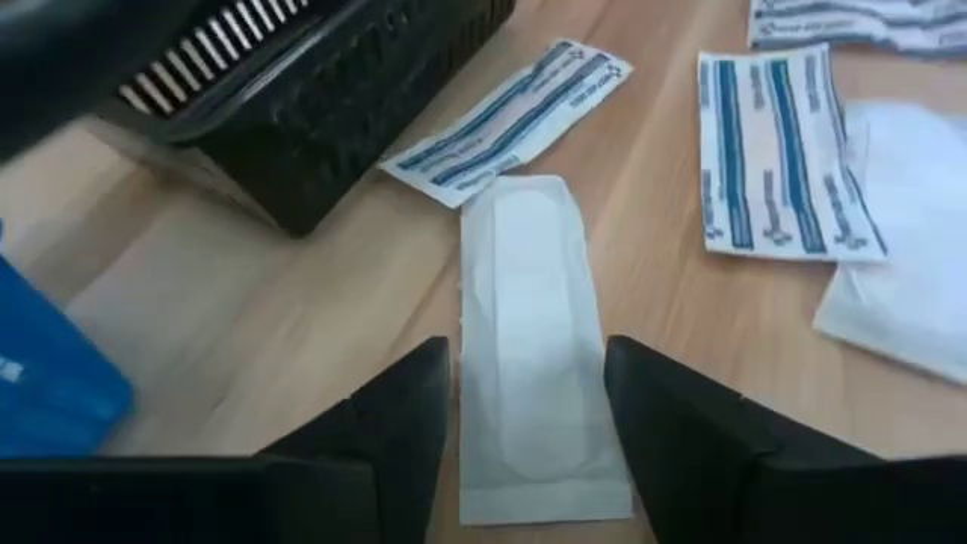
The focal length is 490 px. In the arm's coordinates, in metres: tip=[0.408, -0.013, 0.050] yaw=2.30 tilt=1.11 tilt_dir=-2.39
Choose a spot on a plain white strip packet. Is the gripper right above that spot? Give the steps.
Plain white strip packet: pixel (528, 348)
Going straight down, the gripper lands at: (531, 378)
Gap right in the picture ≈ 0.000 m
Gap up in the picture ≈ 0.008 m
Picture right, in the arm's axes = (cos(yaw), sin(yaw)) = (cos(2.30), sin(2.30)) = (-0.666, 0.746)
Picture up, in the arm's axes = (-sin(yaw), cos(yaw)) = (-0.746, -0.666)
Move = gap right · picture right + gap up · picture up = 0.000 · (-0.666, 0.746) + 0.008 · (-0.746, -0.666) = (-0.006, -0.005) m
New position = tip + move = (0.408, -0.013) + (-0.006, -0.005) = (0.402, -0.018) m
Length of the move = √((-0.006)² + (-0.005)²) = 0.008 m
Lined up (within 0.02 m)? 0.008 < 0.02, so yes
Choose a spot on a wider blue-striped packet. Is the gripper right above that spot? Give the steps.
Wider blue-striped packet: pixel (778, 151)
Going straight down, the gripper lands at: (531, 378)
Gap right in the picture ≈ 0.076 m
Gap up in the picture ≈ 0.064 m
Picture right, in the arm's axes = (cos(yaw), sin(yaw)) = (cos(2.30), sin(2.30)) = (-0.666, 0.746)
Picture up, in the arm's axes = (-sin(yaw), cos(yaw)) = (-0.746, -0.666)
Move = gap right · picture right + gap up · picture up = 0.076 · (-0.666, 0.746) + 0.064 · (-0.746, -0.666) = (-0.098, 0.014) m
New position = tip + move = (0.408, -0.013) + (-0.098, 0.014) = (0.310, 0.001) m
Length of the move = √((-0.098)² + 0.014²) = 0.099 m
Lined up (within 0.02 m)? 0.099 ≥ 0.02, so no
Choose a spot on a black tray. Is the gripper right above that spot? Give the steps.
Black tray: pixel (327, 91)
Going straight down, the gripper lands at: (531, 378)
Gap right in the picture ≈ -0.050 m
Gap up in the picture ≈ 0.060 m
Picture right, in the arm's axes = (cos(yaw), sin(yaw)) = (cos(2.30), sin(2.30)) = (-0.666, 0.746)
Picture up, in the arm's axes = (-sin(yaw), cos(yaw)) = (-0.746, -0.666)
Move = gap right · picture right + gap up · picture up = -0.050 · (-0.666, 0.746) + 0.060 · (-0.746, -0.666) = (-0.011, -0.077) m
New position = tip + move = (0.408, -0.013) + (-0.011, -0.077) = (0.397, -0.090) m
Length of the move = √((-0.011)² + (-0.077)²) = 0.078 m
Lined up (within 0.02 m)? 0.078 ≥ 0.02, so no
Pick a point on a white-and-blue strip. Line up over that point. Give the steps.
White-and-blue strip: pixel (514, 112)
Going straight down, the gripper lands at: (531, 378)
Gap right in the picture ≈ 0.000 m
Gap up in the picture ≈ 0.094 m
Picture right, in the arm's axes = (cos(yaw), sin(yaw)) = (cos(2.30), sin(2.30)) = (-0.666, 0.746)
Picture up, in the arm's axes = (-sin(yaw), cos(yaw)) = (-0.746, -0.666)
Move = gap right · picture right + gap up · picture up = 0.000 · (-0.666, 0.746) + 0.094 · (-0.746, -0.666) = (-0.070, -0.063) m
New position = tip + move = (0.408, -0.013) + (-0.070, -0.063) = (0.338, -0.076) m
Length of the move = √((-0.070)² + (-0.063)²) = 0.094 m
Lined up before the move (within 0.02 m)? 0.094 ≥ 0.02, so no
